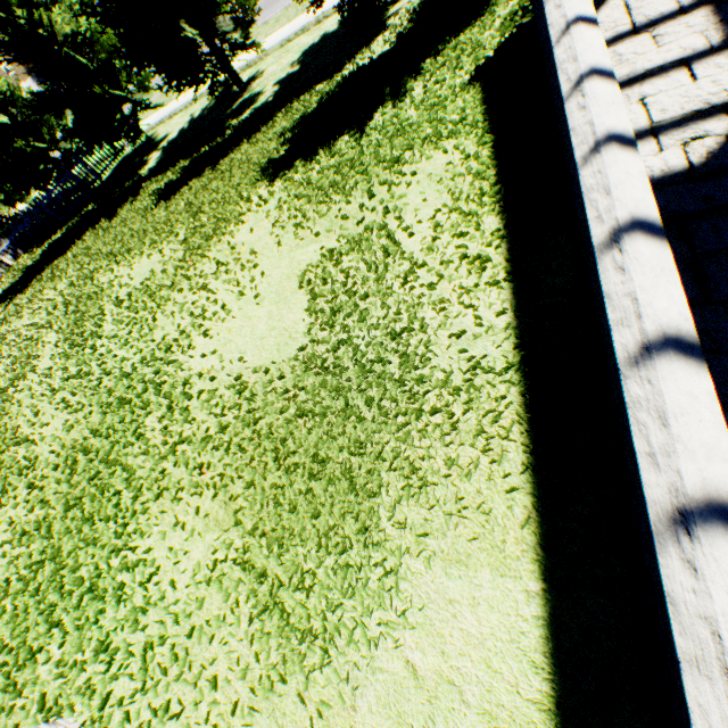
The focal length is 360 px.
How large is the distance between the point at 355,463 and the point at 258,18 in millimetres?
21879

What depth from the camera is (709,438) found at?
5.41 ft

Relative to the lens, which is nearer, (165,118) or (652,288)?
(652,288)

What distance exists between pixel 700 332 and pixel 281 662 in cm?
401

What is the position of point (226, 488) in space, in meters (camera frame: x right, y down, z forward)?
(-1.49, 1.36, 3.96)

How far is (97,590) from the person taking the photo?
4.15 meters

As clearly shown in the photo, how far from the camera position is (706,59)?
3.38m

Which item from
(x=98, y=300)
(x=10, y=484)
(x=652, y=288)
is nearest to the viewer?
(x=652, y=288)

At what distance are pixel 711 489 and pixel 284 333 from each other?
13.8 ft

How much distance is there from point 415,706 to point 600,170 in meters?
3.82

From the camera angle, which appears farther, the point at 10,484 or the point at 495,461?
the point at 10,484

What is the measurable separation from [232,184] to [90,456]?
20.4 ft

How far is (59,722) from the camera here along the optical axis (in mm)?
3551

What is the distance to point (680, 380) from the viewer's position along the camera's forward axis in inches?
69.5

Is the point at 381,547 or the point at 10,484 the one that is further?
the point at 10,484

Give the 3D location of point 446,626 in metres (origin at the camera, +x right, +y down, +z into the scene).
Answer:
(0.58, 1.83, 2.54)

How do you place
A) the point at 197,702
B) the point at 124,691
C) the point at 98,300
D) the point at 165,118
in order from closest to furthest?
the point at 197,702, the point at 124,691, the point at 98,300, the point at 165,118

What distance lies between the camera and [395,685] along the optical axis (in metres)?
2.54

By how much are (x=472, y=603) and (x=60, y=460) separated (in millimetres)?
6347

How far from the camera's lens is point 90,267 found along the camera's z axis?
9.89 meters

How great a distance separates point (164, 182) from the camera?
11.2m

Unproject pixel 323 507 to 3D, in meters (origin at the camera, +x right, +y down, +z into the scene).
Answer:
(-0.37, 1.32, 3.33)

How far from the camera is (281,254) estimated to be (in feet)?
19.1
